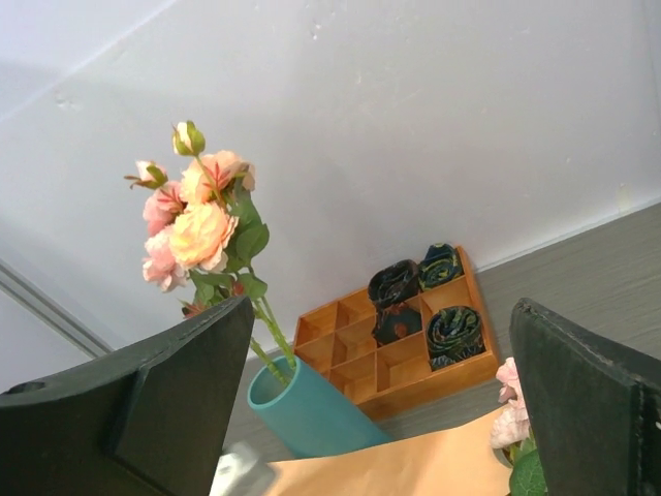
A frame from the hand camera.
### left or right: which way must the vase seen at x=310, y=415 be moved to line up with the gripper?
Right.

### Seen in this image, does the rose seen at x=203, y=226 lie right or left of the gripper?
Left.

### Would moving the gripper ahead by 27 cm leave its fingertips short of the rose? Write 1 for yes and 0 for no.
0

### Is a 20 cm forward movement of the gripper going to overshoot the vase with the fingertips? Write 1 for yes and 0 for no.
1

### If the vase were slid to the rose, which way would it move in the image, down or up?
Up.

